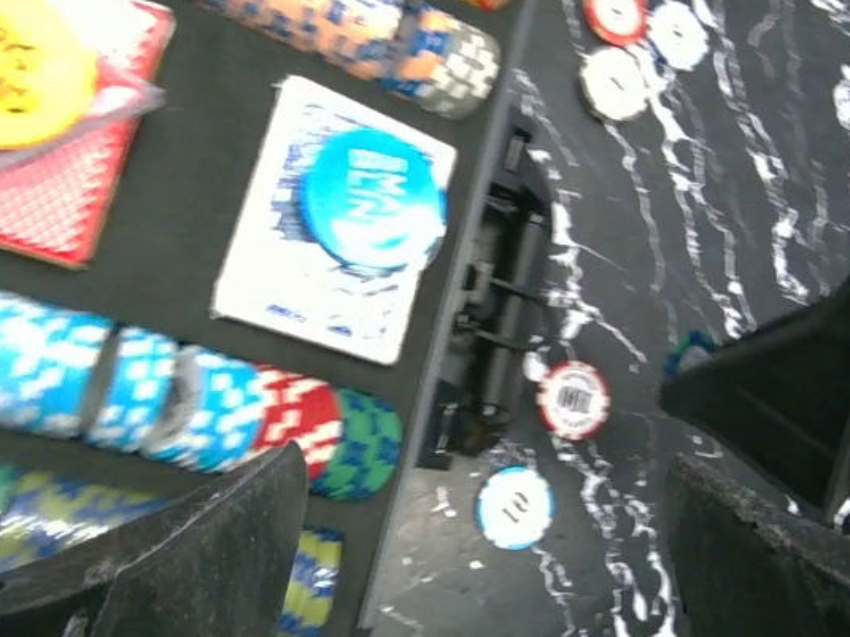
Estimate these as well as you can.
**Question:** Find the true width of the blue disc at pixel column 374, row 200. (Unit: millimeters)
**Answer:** 50 millimeters

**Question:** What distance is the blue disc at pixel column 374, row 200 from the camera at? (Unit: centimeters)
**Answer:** 24 centimeters

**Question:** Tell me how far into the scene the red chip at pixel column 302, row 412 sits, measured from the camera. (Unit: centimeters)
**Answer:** 24 centimeters

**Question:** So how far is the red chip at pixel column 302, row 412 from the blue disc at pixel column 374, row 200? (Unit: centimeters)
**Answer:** 8 centimeters

